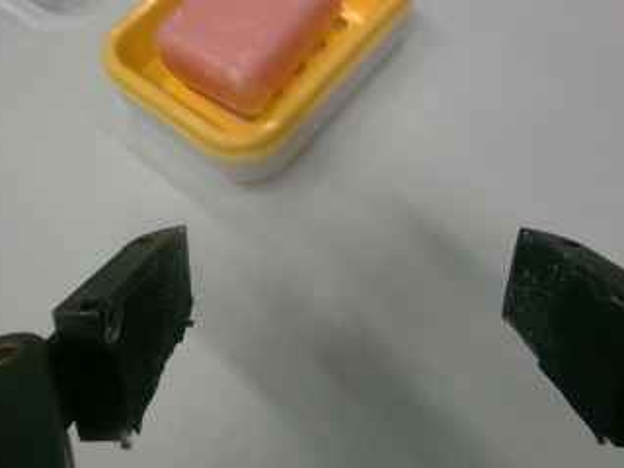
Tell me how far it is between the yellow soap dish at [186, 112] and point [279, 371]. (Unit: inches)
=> Roughly 4.2 inches
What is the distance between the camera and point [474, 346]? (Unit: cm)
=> Roughly 16.8 centimetres
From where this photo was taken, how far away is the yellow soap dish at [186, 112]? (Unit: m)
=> Roughly 0.164 metres
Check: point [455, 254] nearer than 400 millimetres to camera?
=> Yes
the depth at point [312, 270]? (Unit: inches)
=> Roughly 7.0 inches
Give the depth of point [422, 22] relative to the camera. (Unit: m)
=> Roughly 0.227 metres
